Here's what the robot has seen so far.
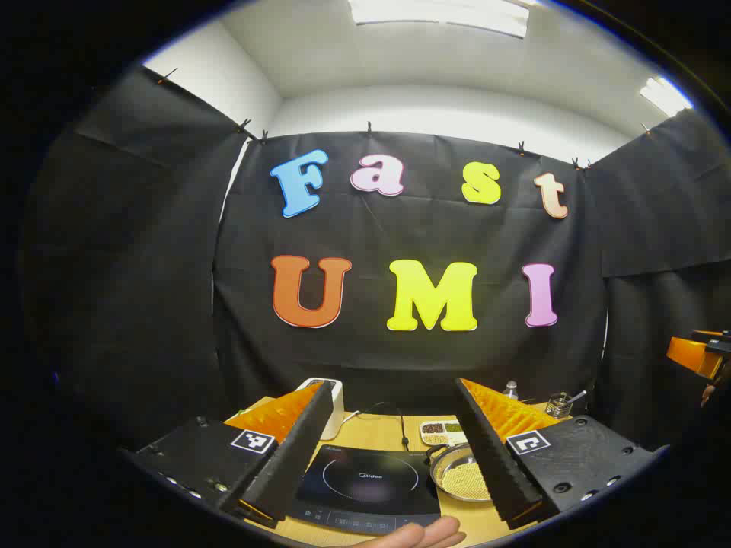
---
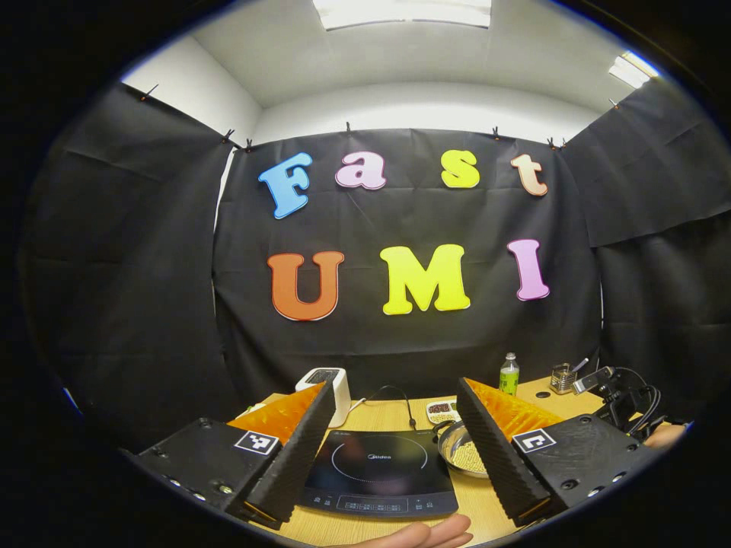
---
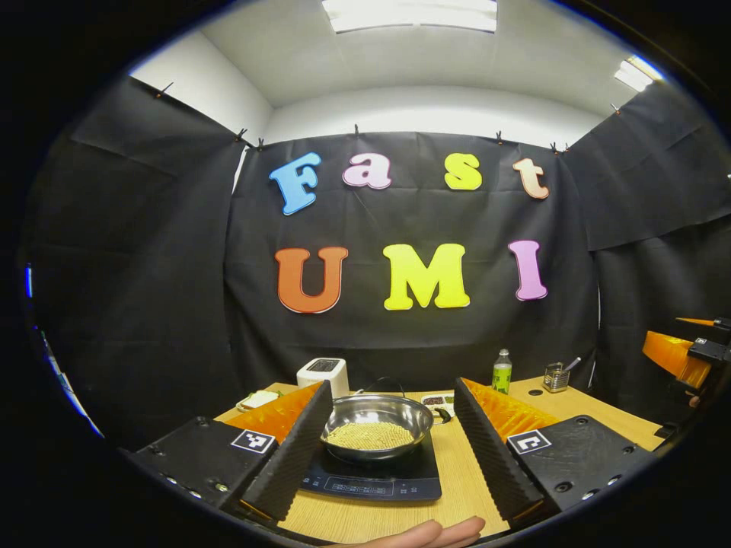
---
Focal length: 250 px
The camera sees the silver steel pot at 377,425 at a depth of 0.48 metres.
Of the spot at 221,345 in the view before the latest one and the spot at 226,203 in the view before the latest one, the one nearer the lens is the spot at 221,345 in the view before the latest one.
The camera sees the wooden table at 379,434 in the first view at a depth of 0.58 metres.
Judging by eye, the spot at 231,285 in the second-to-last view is 0.93 metres from the camera.
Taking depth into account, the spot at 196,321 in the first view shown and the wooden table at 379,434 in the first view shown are 0.80 metres apart.
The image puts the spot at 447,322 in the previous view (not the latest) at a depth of 0.86 metres.
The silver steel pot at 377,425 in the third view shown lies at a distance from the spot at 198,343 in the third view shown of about 0.77 metres.
